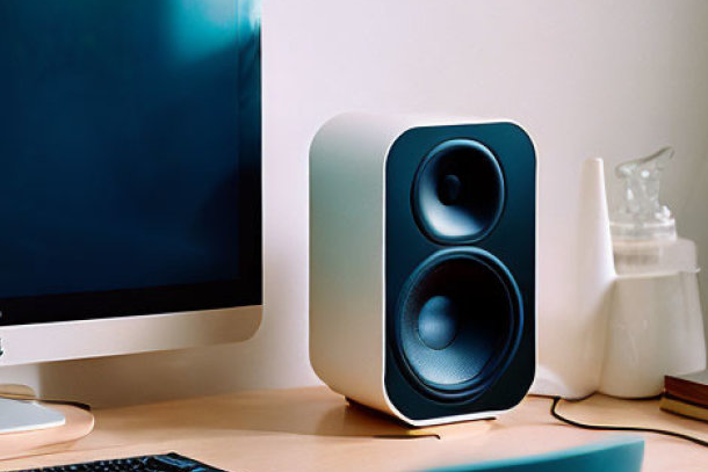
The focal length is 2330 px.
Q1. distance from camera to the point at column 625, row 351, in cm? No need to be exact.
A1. 236 centimeters

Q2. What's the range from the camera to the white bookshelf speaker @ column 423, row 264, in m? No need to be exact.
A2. 2.18 meters

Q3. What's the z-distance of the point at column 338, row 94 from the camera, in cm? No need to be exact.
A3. 241 centimeters

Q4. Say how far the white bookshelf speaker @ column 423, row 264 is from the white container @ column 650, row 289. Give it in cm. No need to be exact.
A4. 30 centimeters

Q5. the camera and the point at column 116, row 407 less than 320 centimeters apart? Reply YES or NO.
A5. YES

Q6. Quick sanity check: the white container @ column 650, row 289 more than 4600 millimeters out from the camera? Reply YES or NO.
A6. NO

